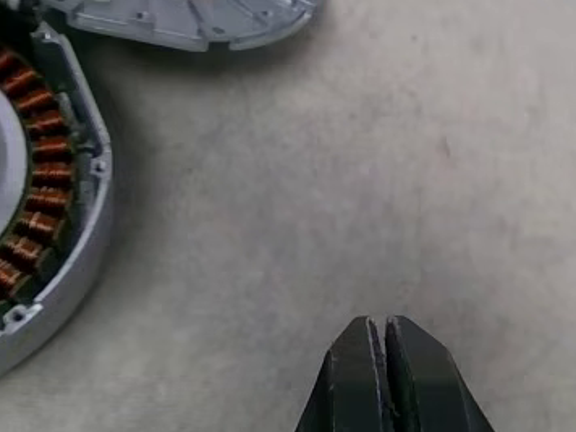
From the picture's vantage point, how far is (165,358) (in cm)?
11.1

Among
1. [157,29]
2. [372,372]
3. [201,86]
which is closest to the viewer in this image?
[372,372]

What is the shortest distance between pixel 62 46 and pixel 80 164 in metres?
0.02

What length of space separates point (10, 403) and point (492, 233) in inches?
4.37

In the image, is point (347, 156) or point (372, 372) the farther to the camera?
point (347, 156)

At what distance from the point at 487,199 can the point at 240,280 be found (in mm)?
72

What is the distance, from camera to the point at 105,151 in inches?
4.54

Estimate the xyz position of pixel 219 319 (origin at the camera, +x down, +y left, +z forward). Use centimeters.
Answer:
(1.9, 1.2, 11.4)

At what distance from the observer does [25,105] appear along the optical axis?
0.12 m

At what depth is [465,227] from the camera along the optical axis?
15.3cm

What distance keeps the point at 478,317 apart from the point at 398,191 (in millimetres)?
38

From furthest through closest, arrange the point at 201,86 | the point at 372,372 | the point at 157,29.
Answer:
the point at 201,86 → the point at 157,29 → the point at 372,372

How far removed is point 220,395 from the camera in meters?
0.11

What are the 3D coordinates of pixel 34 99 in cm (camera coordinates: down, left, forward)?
(-2.1, 4.5, 11.6)

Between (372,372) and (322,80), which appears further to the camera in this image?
(322,80)

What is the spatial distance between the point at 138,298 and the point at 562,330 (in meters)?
0.09

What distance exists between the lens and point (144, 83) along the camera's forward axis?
149mm

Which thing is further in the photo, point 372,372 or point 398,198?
point 398,198

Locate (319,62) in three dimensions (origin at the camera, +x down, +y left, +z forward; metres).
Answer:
(-0.039, -0.008, 0.164)

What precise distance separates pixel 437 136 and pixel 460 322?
55 millimetres

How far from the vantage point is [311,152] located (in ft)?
0.50

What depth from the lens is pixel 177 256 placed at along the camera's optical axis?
5.12 inches

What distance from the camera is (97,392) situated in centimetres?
11.1
